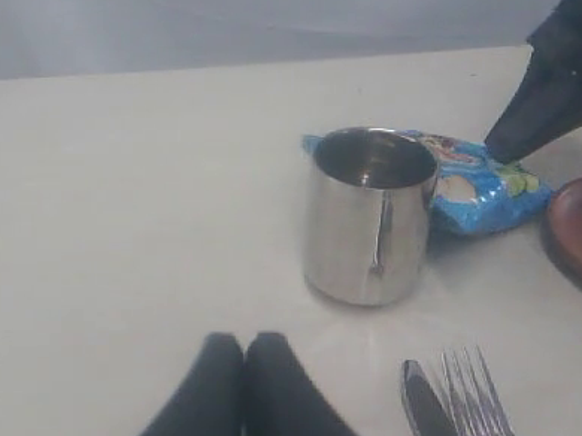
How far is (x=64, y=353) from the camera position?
364 millimetres

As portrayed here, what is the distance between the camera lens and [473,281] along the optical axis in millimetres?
425

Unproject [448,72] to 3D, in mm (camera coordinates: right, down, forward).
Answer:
(144, -134, 685)

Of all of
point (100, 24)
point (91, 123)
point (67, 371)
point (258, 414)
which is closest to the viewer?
point (258, 414)

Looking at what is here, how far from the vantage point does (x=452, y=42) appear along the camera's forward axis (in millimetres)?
1035

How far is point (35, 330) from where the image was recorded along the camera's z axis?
37.6cm

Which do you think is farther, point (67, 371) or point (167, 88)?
point (167, 88)

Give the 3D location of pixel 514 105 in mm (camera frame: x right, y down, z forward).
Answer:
(134, -68, 450)

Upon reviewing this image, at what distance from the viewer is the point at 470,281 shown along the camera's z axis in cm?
42.5

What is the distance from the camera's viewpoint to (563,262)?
1.453 feet

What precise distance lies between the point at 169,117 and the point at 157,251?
0.607ft

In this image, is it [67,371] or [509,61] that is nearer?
[67,371]

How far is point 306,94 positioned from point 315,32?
0.376m

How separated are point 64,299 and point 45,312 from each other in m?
0.014

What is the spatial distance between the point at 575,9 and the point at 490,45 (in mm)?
659

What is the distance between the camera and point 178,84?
25.42 inches

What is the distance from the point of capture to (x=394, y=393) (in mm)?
351

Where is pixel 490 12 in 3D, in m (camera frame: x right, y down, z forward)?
(0.271, -0.281, 1.022)

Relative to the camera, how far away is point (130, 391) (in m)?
0.345

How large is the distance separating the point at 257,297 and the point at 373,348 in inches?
2.78

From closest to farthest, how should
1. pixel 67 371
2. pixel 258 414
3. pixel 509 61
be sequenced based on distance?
pixel 258 414
pixel 67 371
pixel 509 61

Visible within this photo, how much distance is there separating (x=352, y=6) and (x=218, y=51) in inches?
7.37
